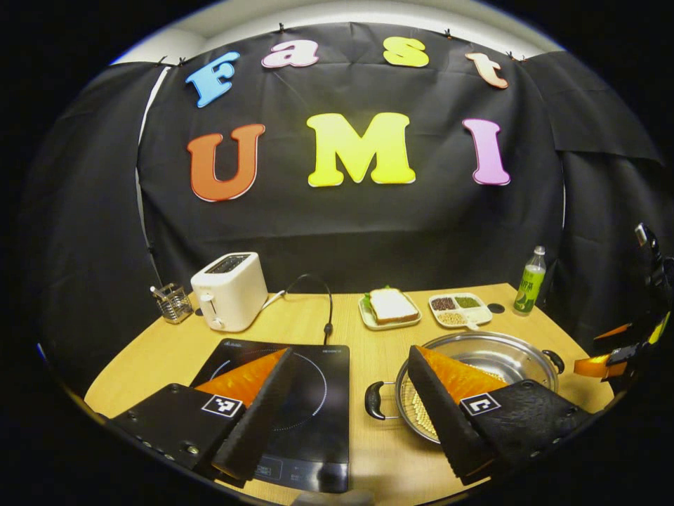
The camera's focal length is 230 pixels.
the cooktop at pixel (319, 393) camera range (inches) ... 11
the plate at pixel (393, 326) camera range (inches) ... 19
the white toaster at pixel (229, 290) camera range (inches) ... 17
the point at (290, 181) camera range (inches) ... 26
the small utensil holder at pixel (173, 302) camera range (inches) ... 19
